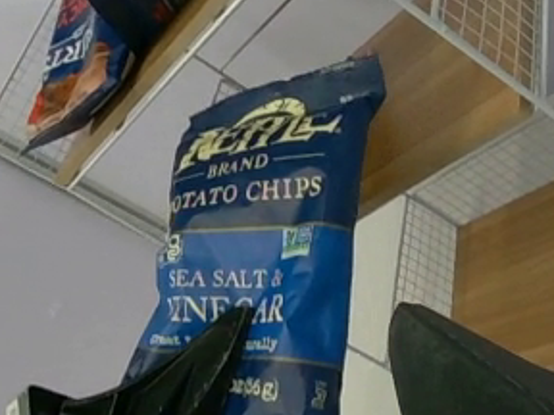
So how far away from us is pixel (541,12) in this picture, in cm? Around 44.9 cm.
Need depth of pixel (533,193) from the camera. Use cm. Around 74.9 cm.
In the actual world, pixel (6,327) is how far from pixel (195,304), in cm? Around 65.4 cm.
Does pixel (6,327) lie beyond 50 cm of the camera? Yes.
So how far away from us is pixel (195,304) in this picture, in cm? Around 39.8 cm.
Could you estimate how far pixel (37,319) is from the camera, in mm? Around 992 mm.
